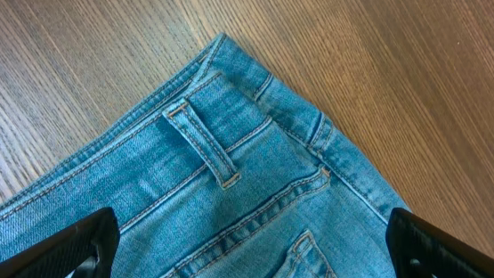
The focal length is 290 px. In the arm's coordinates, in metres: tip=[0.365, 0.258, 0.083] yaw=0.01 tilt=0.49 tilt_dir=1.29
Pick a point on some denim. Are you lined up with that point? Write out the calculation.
Denim: at (249, 198)
Where the gripper would land: (231, 172)
Error right in the image ~ 0.010 m
Error up in the image ~ -0.013 m
Image right, in the arm's axes = (cos(yaw), sin(yaw)) = (cos(0.01), sin(0.01)) = (1.000, 0.010)
Image up, in the arm's axes = (-sin(yaw), cos(yaw)) = (-0.010, 1.000)
Move = error right * image right + error up * image up = 0.010 * (1.000, 0.010) + (-0.013) * (-0.010, 1.000) = (0.010, -0.013) m
New position = tip + move = (0.365, 0.258) + (0.010, -0.013) = (0.375, 0.245) m
Length of the move = sqrt(0.010**2 + (-0.013)**2) = 0.016 m
Lined up (within 0.02 m)? 0.016 < 0.02, so yes
